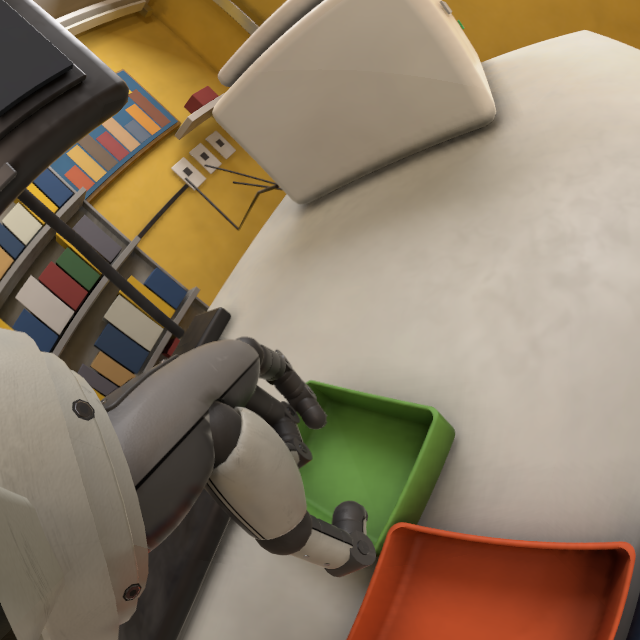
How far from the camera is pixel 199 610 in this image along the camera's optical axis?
7.57 inches

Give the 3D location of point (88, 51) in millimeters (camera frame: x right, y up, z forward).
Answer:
(-274, 318, 208)

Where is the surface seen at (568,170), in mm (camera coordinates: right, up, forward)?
(252, 151, 229)

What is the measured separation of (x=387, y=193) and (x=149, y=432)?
0.47m

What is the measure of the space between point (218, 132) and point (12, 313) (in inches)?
73.82

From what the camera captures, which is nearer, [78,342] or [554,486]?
[554,486]

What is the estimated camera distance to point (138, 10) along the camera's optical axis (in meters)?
1.35

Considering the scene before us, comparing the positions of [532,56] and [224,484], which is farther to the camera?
[532,56]

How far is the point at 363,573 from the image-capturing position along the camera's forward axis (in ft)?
0.50

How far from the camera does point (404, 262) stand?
1.051 ft

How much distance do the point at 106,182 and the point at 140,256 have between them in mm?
552

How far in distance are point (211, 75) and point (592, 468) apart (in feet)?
9.98

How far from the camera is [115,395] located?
0.06 m

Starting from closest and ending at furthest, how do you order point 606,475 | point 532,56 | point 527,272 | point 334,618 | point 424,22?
point 606,475 → point 334,618 → point 527,272 → point 424,22 → point 532,56

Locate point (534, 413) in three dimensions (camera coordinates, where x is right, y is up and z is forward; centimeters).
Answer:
(12.5, -5.4, 15.1)

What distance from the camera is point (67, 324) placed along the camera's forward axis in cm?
111.1

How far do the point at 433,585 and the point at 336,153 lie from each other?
0.59 meters

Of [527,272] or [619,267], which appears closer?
[619,267]

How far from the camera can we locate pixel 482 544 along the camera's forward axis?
12.2 cm

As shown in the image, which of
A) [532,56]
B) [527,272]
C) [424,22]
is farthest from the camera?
[532,56]

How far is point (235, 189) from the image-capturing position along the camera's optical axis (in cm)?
213.4

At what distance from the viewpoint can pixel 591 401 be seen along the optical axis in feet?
0.42

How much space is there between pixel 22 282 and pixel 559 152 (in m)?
1.81
